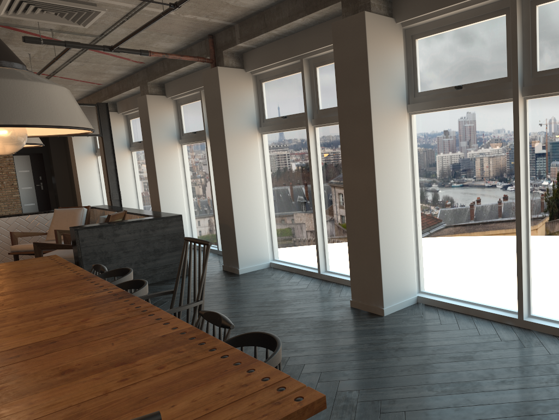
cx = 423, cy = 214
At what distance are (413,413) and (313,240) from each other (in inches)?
139

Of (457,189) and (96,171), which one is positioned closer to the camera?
(457,189)

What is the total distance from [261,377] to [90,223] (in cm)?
865

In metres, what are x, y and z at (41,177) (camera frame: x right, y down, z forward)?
(-11.61, -1.13, 13.81)

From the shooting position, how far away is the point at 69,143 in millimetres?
11567

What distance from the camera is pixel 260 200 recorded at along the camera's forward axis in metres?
6.20

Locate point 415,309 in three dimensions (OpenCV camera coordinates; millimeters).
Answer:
(-76, 899, 4293)

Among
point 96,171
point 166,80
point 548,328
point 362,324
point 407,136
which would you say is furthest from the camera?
point 96,171

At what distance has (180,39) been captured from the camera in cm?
595

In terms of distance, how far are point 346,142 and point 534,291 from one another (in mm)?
2128

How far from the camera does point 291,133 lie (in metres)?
5.75

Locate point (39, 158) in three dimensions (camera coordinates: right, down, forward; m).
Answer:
(-11.63, -1.68, 13.73)

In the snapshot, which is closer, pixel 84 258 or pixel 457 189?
pixel 457 189

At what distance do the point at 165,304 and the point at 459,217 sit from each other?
332cm

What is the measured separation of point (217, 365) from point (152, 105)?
762cm

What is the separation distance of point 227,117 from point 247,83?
0.54 m

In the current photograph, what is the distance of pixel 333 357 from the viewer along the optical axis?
11.0 ft

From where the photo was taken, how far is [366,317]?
4.16 meters

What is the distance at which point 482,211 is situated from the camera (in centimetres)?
396

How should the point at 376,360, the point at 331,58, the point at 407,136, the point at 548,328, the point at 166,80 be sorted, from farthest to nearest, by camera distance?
the point at 166,80
the point at 331,58
the point at 407,136
the point at 548,328
the point at 376,360

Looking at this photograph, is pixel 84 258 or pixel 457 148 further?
pixel 84 258

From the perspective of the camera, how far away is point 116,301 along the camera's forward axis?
234 centimetres

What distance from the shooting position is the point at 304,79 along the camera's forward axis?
5261mm
